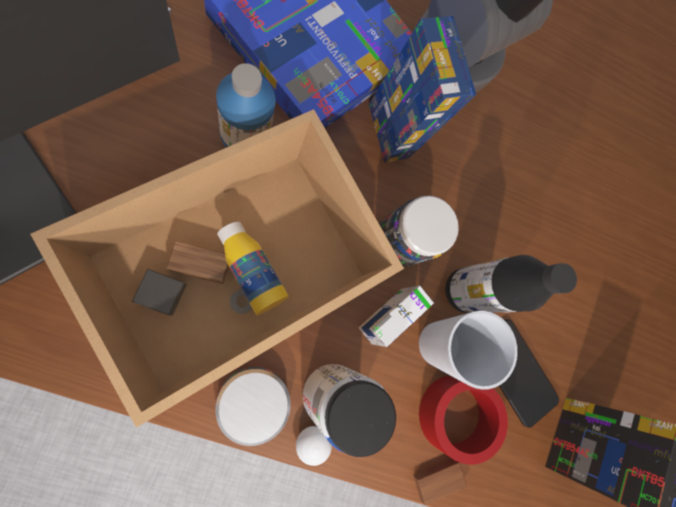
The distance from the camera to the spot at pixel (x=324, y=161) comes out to 48.8cm.
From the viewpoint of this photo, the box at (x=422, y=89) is 46.7cm away.
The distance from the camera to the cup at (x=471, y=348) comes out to 56.1cm.
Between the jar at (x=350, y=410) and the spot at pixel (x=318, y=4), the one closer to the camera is the jar at (x=350, y=410).
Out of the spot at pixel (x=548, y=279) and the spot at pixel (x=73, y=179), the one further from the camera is the spot at pixel (x=73, y=179).
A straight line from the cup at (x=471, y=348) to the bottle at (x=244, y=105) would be 41.0cm long.
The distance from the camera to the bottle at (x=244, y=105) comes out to 45.5cm.
